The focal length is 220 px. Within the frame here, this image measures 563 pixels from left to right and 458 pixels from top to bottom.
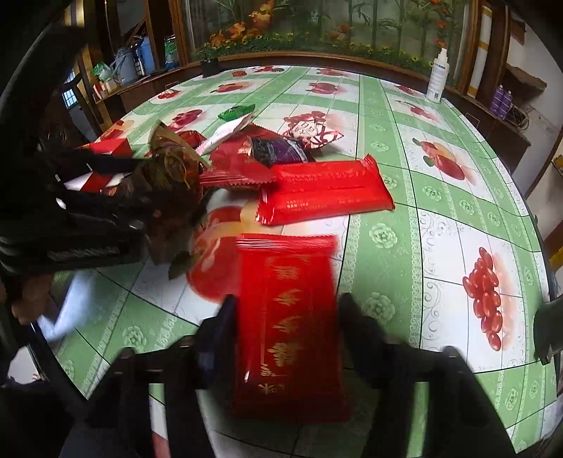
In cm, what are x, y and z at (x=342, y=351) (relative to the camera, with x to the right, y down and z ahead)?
(3.1, 6.1, 10.8)

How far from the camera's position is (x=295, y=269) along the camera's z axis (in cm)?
11.9

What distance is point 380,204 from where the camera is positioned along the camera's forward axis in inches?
6.19

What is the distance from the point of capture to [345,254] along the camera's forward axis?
0.143 m

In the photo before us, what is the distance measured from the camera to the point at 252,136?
200mm

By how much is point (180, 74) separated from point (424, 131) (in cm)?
156.2

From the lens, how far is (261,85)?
37.4 centimetres

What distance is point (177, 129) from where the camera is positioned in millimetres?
269

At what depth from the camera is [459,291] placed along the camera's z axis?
122mm

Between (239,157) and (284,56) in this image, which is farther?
(284,56)

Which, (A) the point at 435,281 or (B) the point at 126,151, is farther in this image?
(B) the point at 126,151

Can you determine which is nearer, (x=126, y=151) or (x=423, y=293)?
(x=423, y=293)

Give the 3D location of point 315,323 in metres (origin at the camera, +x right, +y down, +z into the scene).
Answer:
(0.014, 0.040, 0.101)

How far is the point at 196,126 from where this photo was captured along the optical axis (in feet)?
0.870

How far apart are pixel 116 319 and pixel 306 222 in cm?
16.3

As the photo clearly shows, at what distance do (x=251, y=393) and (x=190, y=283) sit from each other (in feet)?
0.270

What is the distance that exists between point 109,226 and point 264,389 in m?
0.100

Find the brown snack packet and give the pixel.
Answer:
(169, 166)
